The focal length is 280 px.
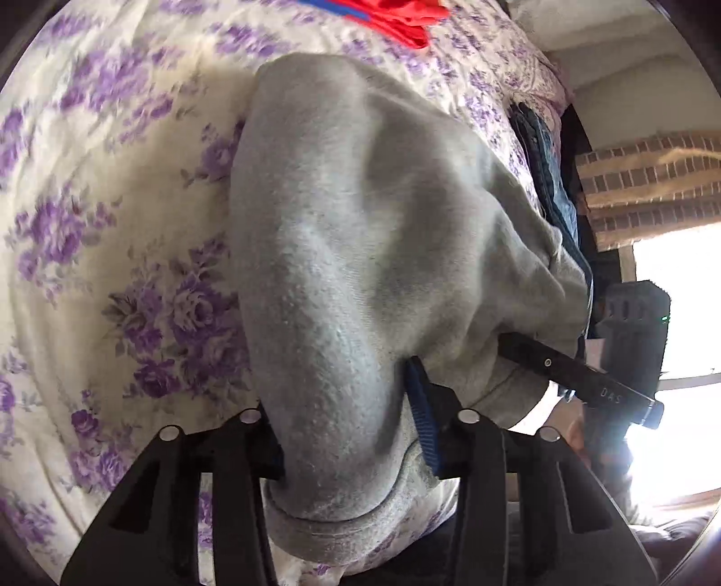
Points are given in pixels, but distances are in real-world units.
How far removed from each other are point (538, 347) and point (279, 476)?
0.513ft

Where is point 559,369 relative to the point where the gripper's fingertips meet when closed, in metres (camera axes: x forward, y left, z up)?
(0.004, -0.125, -0.011)

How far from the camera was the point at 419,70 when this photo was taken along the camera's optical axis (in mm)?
202

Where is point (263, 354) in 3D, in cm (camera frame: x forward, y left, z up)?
(7.7, 2.8, -1.7)

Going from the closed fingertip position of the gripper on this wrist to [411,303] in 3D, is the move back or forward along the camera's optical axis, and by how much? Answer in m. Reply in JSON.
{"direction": "back", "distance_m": 0.022}

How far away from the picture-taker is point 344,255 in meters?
0.09

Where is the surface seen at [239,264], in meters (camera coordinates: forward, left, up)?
(0.082, 0.038, 0.010)

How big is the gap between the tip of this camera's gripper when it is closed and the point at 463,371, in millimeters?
59

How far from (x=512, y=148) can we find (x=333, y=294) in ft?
1.41

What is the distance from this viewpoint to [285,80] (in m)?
0.09

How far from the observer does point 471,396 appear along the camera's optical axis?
0.14 m

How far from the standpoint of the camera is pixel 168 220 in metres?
0.09

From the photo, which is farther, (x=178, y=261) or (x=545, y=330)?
(x=545, y=330)

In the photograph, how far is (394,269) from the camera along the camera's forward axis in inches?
4.22

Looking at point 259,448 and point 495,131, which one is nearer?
point 259,448

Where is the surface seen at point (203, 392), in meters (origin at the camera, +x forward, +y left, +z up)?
(0.092, 0.061, -0.038)

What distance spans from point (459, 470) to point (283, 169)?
0.347ft

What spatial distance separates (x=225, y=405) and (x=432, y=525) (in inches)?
7.63

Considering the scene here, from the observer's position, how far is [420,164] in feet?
0.37

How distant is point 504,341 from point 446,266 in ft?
0.25

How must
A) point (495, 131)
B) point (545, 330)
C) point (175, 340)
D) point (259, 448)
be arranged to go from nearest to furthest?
point (259, 448), point (175, 340), point (545, 330), point (495, 131)

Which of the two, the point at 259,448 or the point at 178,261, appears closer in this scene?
the point at 259,448

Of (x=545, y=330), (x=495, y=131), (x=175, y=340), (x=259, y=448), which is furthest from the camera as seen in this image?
(x=495, y=131)

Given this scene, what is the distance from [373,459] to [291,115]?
12.6 cm

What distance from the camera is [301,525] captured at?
66 millimetres

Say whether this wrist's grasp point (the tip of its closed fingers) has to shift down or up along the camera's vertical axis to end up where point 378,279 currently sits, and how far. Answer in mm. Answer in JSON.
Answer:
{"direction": "up", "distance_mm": 41}

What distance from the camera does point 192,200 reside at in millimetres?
94
